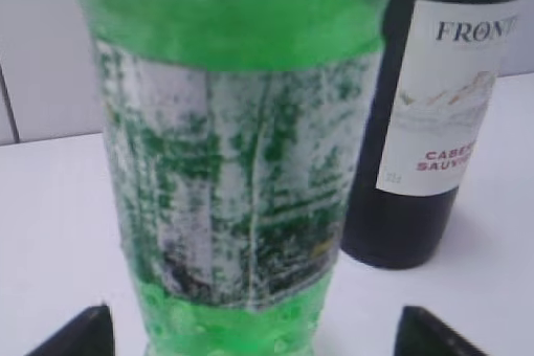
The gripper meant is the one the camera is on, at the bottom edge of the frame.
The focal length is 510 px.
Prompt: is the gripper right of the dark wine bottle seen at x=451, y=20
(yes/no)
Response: no

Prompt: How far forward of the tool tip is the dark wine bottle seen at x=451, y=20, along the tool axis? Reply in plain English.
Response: Looking down the gripper's axis, the fingertips are behind the dark wine bottle seen at x=451, y=20 by 0.100 metres.

